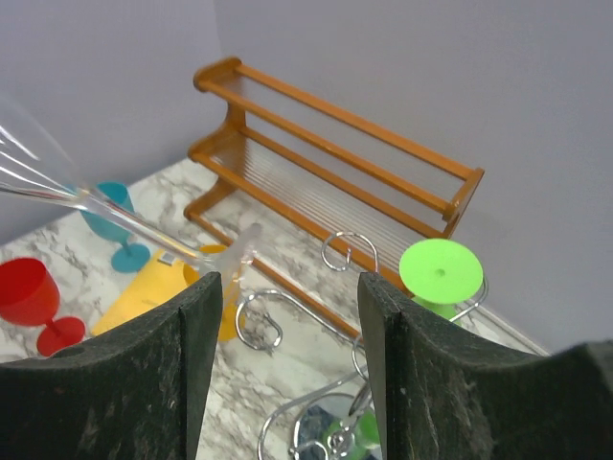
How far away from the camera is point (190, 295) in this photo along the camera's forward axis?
0.115 m

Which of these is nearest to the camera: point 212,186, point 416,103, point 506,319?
point 416,103

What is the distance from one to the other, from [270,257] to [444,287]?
0.482 meters

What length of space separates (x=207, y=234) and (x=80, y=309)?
27.1 centimetres

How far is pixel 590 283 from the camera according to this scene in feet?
1.845

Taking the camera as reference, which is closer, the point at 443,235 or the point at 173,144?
the point at 443,235

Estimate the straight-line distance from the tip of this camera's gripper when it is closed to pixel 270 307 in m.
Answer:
0.567

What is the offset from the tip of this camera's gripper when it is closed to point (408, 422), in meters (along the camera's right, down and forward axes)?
(0.029, 0.024, -0.066)

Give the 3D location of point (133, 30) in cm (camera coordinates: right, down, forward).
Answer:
(-35.3, -40.7, 75.2)

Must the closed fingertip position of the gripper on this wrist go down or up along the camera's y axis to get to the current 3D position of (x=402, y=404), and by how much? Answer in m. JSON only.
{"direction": "down", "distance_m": 0.022}

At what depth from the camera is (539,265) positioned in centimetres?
60.8

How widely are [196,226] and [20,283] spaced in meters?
0.338

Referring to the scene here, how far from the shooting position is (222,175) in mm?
699

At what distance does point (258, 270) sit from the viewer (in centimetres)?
75.1

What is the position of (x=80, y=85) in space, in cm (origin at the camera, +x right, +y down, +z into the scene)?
(-45.1, -28.9, 73.9)

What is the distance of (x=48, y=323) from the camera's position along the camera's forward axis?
2.001 feet

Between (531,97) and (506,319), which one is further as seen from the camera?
(506,319)

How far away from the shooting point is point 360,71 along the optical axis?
26.32 inches

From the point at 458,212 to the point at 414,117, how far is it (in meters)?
0.212

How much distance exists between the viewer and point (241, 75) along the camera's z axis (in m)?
0.702

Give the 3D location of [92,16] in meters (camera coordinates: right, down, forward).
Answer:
(-0.400, -0.398, 0.689)

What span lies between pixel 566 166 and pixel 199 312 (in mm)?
561

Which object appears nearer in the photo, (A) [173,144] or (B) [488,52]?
(B) [488,52]

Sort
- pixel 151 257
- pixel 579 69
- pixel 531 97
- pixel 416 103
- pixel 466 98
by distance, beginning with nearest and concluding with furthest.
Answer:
pixel 579 69 → pixel 531 97 → pixel 466 98 → pixel 416 103 → pixel 151 257

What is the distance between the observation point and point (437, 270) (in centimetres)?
35.5

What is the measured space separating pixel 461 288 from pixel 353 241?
1.469 ft

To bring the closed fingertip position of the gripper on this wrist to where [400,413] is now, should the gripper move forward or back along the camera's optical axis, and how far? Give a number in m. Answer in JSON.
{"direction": "back", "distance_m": 0.060}
